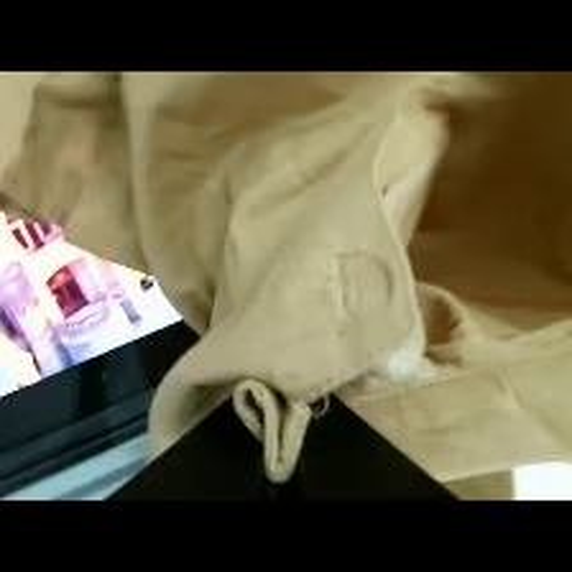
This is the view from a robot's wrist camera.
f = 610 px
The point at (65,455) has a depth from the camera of 39.1 centimeters.
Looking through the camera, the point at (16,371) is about 37.6 centimeters away.
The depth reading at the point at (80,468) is 39.4 centimeters.
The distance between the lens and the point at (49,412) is 38.6 centimeters.
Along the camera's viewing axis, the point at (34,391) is 38.1 centimeters out.
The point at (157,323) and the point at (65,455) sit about 10.3 centimeters from each other.
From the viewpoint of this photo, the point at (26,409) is 38.2 centimeters away.
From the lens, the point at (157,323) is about 39.0 centimeters away.
